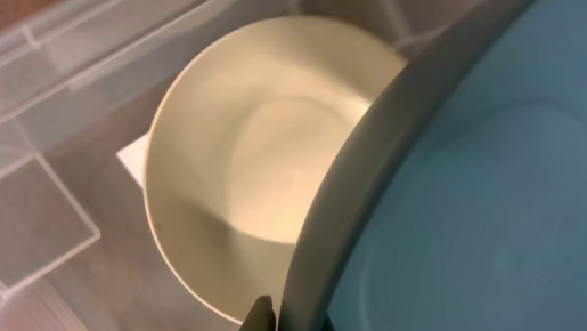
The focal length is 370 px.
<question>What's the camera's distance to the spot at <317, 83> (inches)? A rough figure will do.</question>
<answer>10 inches from the camera.</answer>
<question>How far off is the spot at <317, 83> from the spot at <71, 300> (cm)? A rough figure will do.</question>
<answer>About 23 centimeters.</answer>
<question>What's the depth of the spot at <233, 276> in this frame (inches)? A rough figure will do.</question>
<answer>Maybe 9 inches.</answer>
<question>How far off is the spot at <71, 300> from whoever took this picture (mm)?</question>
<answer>253 millimeters.</answer>
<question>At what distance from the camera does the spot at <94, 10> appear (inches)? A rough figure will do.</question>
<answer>10 inches from the camera.</answer>
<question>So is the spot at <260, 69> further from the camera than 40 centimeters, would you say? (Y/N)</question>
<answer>N</answer>
